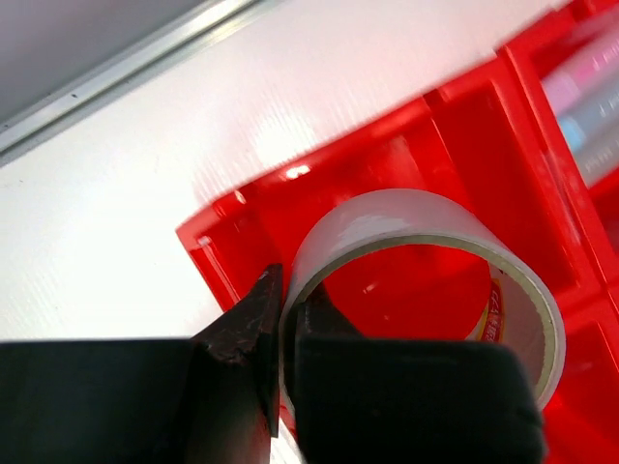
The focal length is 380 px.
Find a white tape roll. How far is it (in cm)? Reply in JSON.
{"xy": [379, 219], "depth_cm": 11.0}
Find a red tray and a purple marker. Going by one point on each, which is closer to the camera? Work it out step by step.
Red tray: pixel (478, 142), depth ≈ 19.6 cm
Purple marker: pixel (594, 63), depth ≈ 21.9 cm
Comparison: 19.6 < 21.9
Answer: red tray
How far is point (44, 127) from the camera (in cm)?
24.3
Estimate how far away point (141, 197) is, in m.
0.243
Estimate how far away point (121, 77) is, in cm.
23.9
